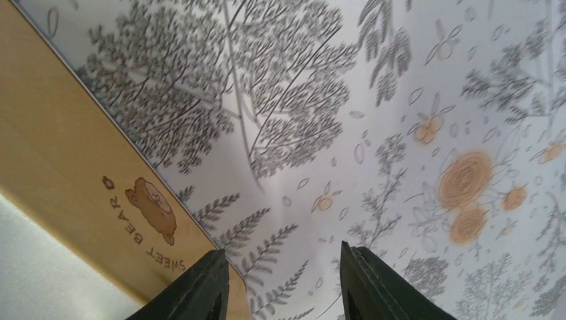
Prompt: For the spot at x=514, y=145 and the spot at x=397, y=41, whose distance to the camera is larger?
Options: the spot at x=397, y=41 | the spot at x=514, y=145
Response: the spot at x=514, y=145

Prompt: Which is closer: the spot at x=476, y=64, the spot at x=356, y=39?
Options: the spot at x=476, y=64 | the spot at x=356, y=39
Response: the spot at x=356, y=39

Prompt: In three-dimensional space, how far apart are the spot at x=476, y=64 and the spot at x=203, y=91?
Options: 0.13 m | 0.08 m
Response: 0.13 m

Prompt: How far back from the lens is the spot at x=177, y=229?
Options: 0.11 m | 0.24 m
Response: 0.11 m

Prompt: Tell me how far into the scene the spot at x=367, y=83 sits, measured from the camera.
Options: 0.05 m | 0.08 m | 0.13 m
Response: 0.13 m

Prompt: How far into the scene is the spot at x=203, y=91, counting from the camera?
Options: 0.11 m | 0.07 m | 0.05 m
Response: 0.11 m

